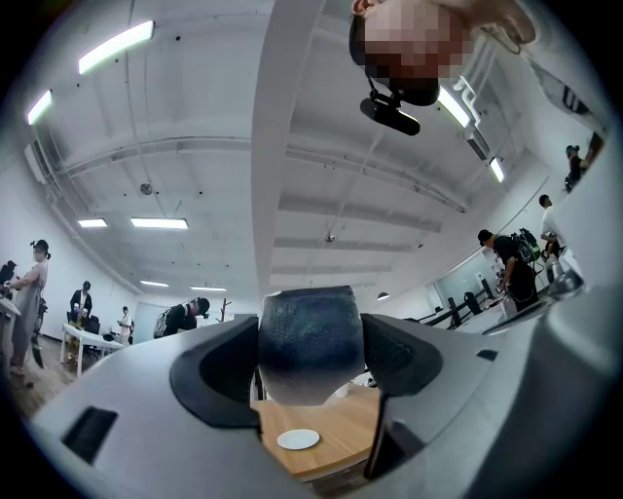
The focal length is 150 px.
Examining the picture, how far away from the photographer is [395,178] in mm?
2428

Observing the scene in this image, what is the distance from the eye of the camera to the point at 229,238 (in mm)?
3538

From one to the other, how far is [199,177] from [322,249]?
3542 millimetres

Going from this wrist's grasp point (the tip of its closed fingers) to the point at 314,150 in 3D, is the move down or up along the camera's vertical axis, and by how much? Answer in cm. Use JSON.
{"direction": "up", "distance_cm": 147.5}

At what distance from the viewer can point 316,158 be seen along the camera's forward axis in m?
2.013

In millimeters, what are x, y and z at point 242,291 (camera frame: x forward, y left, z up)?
(5635, 2787, -1841)

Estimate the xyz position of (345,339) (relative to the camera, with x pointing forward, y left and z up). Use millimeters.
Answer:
(83, -22, -59)

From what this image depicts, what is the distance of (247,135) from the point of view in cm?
158.2

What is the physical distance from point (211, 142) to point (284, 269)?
4.274 meters

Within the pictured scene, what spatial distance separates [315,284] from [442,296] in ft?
18.885

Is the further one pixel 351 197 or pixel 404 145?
pixel 351 197

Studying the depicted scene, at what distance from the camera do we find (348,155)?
2033 millimetres

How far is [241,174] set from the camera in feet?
7.407

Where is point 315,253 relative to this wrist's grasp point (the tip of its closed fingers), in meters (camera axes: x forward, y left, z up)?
(4.495, -0.164, -0.151)

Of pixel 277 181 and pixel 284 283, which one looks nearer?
pixel 277 181

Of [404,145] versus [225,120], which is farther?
[404,145]

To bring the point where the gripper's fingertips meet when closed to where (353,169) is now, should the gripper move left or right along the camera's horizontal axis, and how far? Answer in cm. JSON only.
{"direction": "right", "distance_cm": 71.6}

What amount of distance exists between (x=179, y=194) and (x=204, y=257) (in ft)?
7.770

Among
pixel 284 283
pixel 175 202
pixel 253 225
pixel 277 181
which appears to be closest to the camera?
pixel 277 181

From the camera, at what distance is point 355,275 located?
20.382ft

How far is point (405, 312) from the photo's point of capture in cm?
568.6

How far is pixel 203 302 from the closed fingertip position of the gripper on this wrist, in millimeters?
2061

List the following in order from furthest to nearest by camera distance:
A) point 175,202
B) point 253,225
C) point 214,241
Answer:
point 214,241
point 175,202
point 253,225

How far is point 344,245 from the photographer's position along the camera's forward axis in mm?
4502

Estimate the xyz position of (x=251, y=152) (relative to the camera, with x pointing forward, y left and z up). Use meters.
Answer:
(0.795, 0.368, 0.595)

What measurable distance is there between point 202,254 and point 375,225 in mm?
5167

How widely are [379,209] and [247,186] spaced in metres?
2.957
